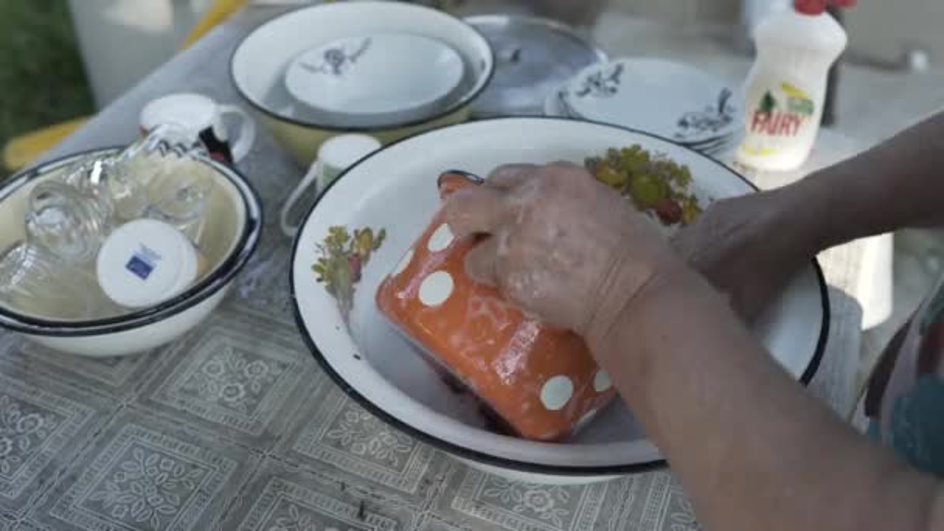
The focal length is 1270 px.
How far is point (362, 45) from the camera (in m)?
1.378
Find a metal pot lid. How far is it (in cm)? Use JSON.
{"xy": [528, 62], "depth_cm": 144.1}
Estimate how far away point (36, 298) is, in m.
1.069
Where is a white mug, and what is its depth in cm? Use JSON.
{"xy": [202, 123], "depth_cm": 121.4}
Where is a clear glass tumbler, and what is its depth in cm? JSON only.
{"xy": [67, 222], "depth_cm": 106.8}
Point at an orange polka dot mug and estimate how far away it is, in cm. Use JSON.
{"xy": [491, 339], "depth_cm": 93.4}
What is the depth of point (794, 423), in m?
0.770
